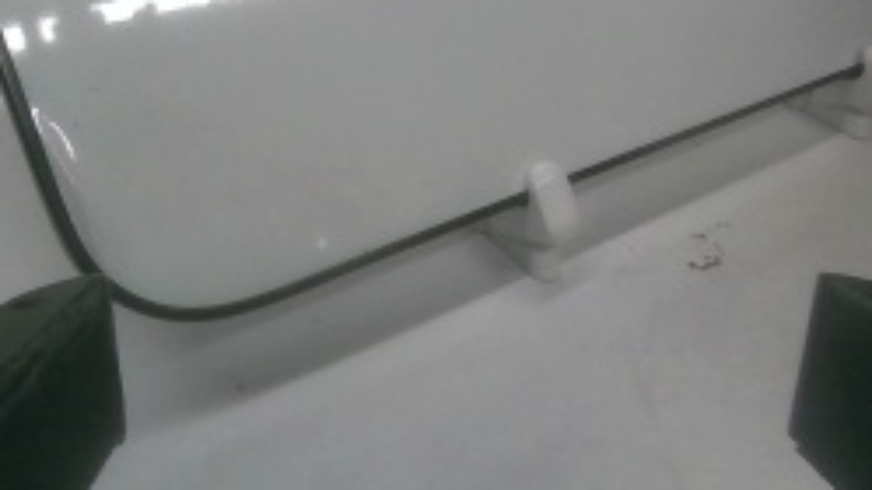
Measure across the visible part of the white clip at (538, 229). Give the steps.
Physical size: about 2.8 cm
Edges: (516, 258), (573, 188)
Size in the image = sqrt((573 - 516)^2 + (258 - 188)^2) = 90 px
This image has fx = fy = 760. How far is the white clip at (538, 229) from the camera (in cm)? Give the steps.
Distance from the camera = focal length * physical size / size in the image = 760 * 2.8 / 90 = 23.6 cm
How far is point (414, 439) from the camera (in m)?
0.187
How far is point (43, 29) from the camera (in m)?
0.161
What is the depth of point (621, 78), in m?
0.232
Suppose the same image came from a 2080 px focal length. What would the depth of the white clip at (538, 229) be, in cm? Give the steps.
Distance from the camera = focal length * physical size / size in the image = 2080 * 2.8 / 90 = 64.7 cm
